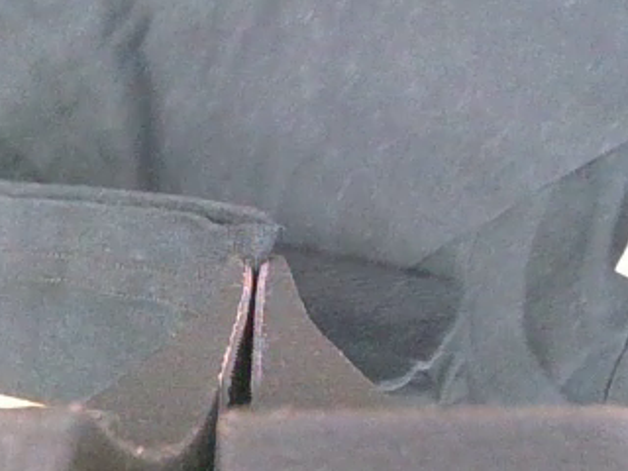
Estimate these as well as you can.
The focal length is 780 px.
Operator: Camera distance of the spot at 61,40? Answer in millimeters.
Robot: 254 millimeters
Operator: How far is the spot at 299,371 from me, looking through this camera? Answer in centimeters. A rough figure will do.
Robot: 9 centimeters
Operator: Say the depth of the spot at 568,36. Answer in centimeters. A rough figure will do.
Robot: 28 centimeters
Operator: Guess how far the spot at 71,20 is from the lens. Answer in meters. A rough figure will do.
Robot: 0.25 meters
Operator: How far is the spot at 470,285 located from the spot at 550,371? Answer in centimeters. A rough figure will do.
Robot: 5 centimeters
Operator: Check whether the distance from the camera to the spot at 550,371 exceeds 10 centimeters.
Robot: yep
